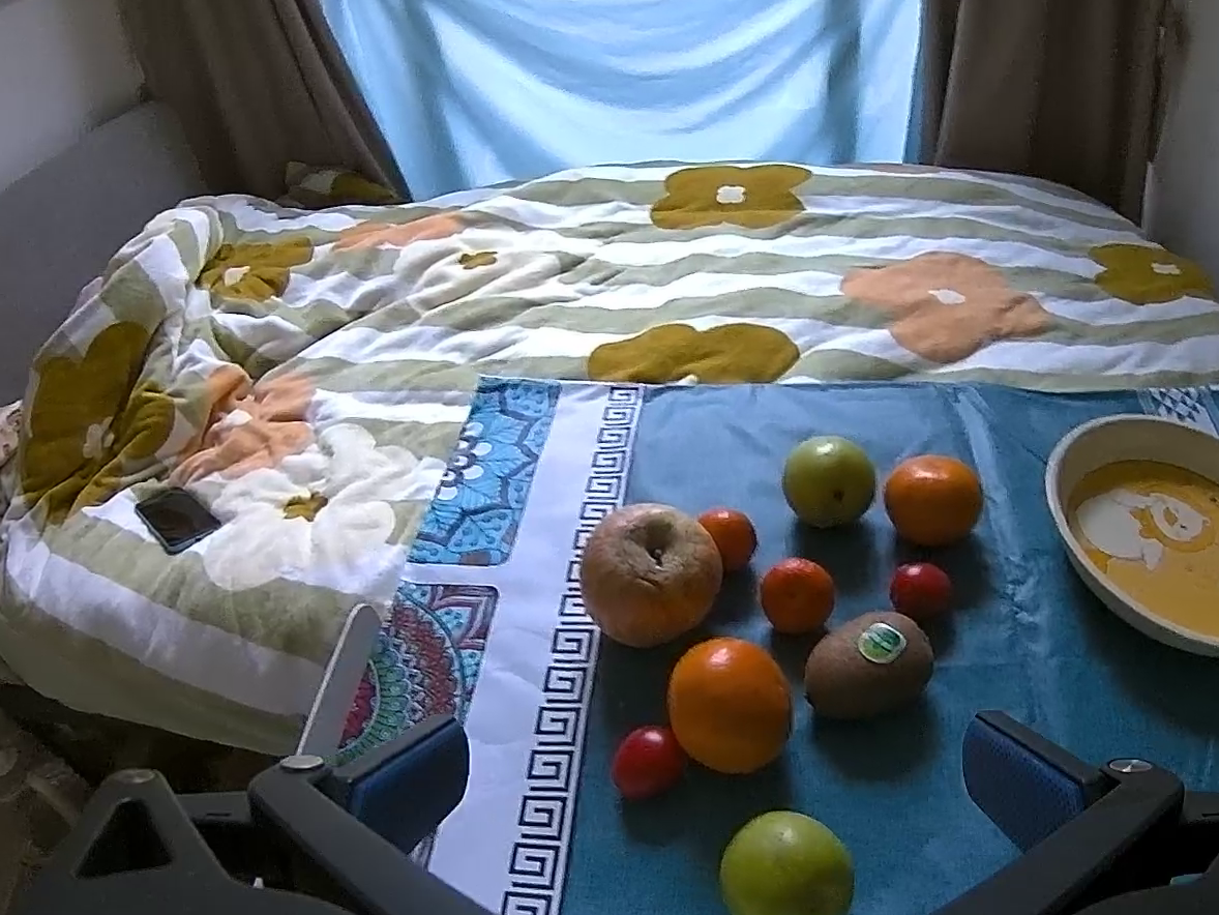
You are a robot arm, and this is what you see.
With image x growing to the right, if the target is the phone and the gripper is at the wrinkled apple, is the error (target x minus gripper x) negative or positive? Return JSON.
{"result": "negative"}
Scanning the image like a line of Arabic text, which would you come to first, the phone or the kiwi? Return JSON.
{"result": "the kiwi"}
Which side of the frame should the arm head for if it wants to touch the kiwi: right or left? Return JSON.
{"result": "right"}
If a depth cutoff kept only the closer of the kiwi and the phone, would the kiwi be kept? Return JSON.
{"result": "yes"}
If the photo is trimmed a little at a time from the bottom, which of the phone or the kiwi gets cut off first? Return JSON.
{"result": "the kiwi"}
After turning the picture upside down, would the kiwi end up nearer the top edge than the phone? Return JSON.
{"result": "yes"}
